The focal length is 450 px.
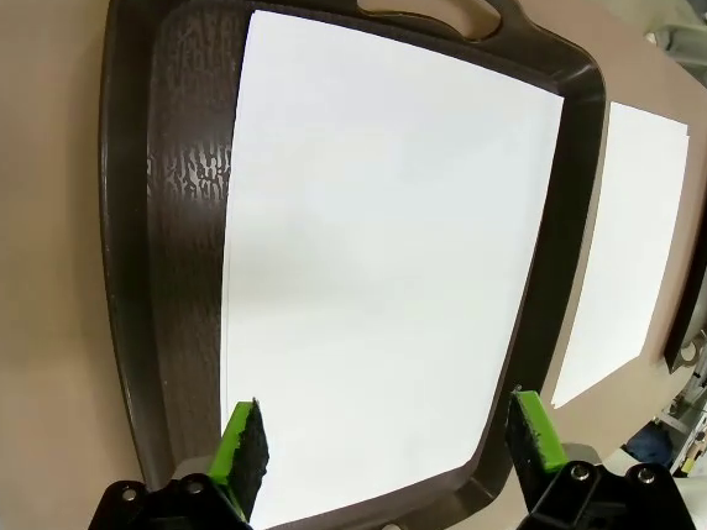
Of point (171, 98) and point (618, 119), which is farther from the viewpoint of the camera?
point (618, 119)

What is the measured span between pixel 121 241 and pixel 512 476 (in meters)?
0.46

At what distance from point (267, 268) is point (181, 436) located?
0.10m

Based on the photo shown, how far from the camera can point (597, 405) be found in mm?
505

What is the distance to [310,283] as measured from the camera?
221 mm

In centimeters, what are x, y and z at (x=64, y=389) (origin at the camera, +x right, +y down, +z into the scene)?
(-13.6, 5.7, 17.2)

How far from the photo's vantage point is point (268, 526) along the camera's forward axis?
0.26 metres

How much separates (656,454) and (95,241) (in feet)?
9.71

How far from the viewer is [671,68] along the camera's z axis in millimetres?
359

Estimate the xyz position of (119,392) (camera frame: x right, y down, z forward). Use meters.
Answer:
(-0.114, 0.060, 0.189)

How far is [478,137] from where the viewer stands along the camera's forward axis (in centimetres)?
24.4

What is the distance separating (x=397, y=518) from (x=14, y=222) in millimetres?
351

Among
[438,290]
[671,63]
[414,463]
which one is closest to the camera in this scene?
[438,290]

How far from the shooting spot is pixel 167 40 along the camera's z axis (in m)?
0.15

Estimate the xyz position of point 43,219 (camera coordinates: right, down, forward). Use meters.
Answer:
(-0.124, -0.019, 0.148)

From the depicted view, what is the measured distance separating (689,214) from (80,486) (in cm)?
70.3

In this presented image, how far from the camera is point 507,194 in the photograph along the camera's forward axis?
10.65 inches

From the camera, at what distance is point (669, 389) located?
0.74 m

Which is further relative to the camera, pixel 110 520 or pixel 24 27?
pixel 24 27

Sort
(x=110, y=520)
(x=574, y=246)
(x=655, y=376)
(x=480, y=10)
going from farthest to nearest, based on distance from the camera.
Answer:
(x=655, y=376)
(x=574, y=246)
(x=480, y=10)
(x=110, y=520)

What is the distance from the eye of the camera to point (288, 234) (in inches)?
8.12

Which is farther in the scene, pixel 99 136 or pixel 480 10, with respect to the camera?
pixel 480 10

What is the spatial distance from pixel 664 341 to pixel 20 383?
78.6 centimetres
